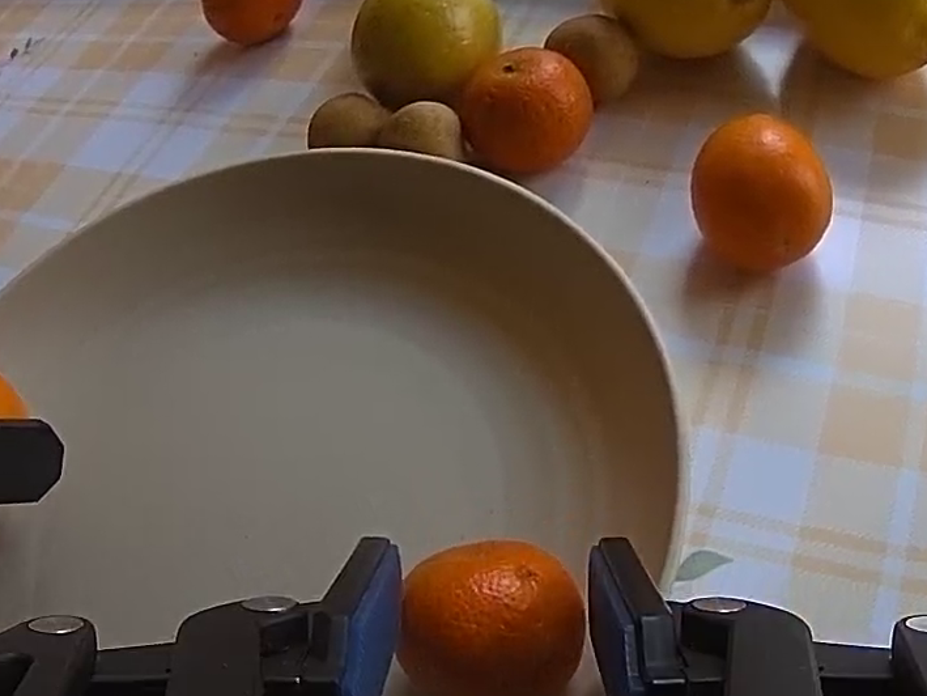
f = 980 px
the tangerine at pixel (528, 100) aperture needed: 3.7 centimetres
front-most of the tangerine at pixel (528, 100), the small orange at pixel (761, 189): the small orange
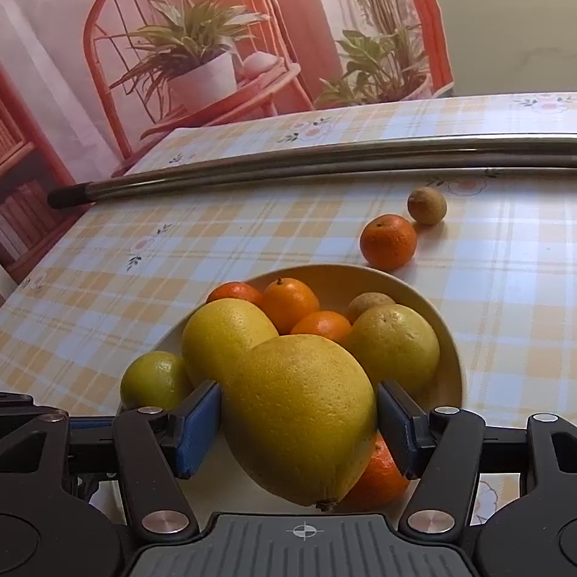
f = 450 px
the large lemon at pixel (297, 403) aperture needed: 4.5 centimetres
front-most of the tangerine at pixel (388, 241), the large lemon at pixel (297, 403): the large lemon
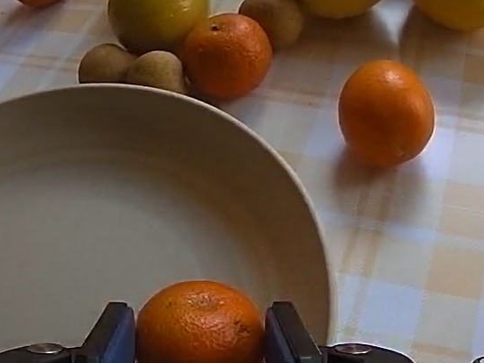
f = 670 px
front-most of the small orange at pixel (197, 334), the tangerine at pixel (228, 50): the small orange
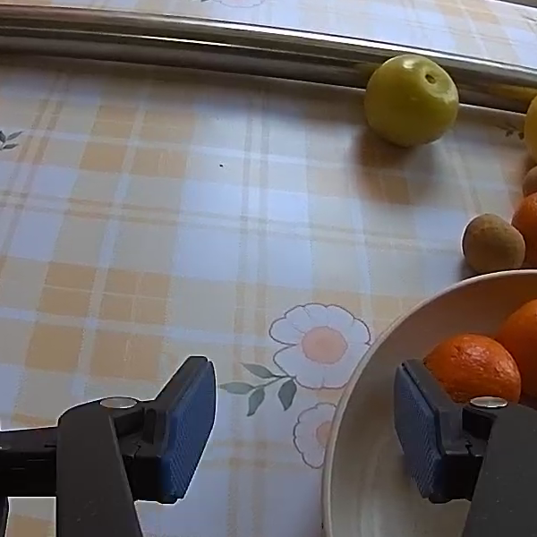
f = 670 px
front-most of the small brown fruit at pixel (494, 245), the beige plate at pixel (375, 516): the beige plate
